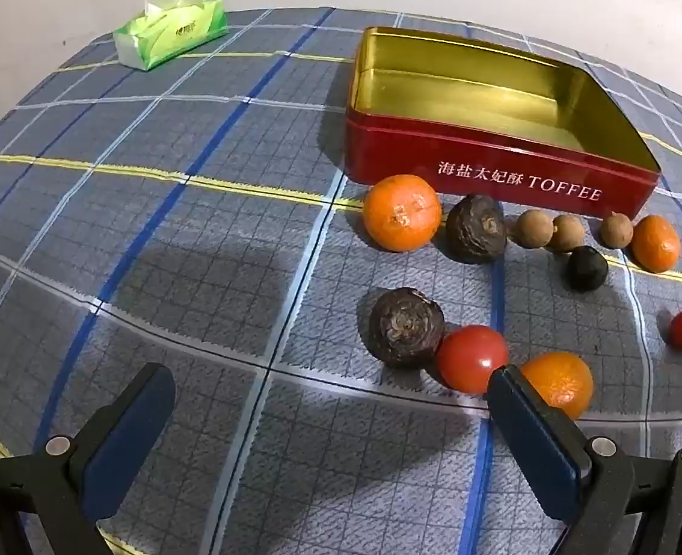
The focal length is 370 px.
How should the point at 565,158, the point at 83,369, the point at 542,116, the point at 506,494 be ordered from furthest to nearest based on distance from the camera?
the point at 542,116 → the point at 565,158 → the point at 83,369 → the point at 506,494

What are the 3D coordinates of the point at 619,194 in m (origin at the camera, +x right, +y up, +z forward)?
(0.193, 0.054, 0.198)

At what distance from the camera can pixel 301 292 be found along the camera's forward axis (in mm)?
187

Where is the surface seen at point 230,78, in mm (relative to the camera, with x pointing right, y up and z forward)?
(-112, 200, 323)

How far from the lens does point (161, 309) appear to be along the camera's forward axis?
7.06 inches

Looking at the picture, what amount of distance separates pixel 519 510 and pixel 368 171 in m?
0.203

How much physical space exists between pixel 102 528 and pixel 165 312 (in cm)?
11.9

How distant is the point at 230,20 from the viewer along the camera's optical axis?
1.479 feet

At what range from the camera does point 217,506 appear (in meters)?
0.128

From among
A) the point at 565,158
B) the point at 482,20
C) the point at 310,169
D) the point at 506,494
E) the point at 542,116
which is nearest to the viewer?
the point at 506,494

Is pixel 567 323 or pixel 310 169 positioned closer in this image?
pixel 567 323

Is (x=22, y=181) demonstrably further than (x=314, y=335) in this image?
Yes

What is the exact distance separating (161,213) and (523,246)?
22.8 centimetres

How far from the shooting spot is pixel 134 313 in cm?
17.7

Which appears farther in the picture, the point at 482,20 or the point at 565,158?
the point at 482,20

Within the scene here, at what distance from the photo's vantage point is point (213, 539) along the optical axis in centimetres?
11.9

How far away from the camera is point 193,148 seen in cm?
25.6

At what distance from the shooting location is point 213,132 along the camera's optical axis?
10.53 inches

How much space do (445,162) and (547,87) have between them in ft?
0.717

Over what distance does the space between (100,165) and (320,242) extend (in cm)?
20.6

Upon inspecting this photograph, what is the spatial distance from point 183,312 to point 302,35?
38.7 centimetres

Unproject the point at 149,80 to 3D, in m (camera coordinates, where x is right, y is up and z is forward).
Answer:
(-0.217, 0.220, 0.335)

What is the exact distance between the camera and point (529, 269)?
0.194m
